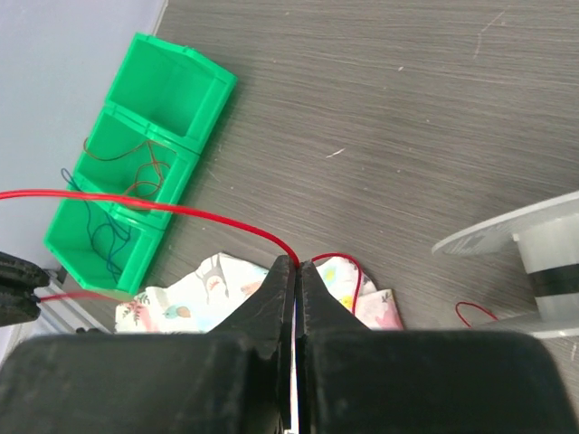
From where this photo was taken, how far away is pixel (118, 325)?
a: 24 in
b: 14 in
a
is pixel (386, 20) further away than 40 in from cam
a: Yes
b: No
b
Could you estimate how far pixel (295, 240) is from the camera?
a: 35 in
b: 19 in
b
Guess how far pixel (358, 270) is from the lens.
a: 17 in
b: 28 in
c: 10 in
a
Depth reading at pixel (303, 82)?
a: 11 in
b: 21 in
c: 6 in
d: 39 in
b
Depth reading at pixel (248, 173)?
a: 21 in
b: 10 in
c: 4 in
a
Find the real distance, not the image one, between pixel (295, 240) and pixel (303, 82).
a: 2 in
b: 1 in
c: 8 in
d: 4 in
c
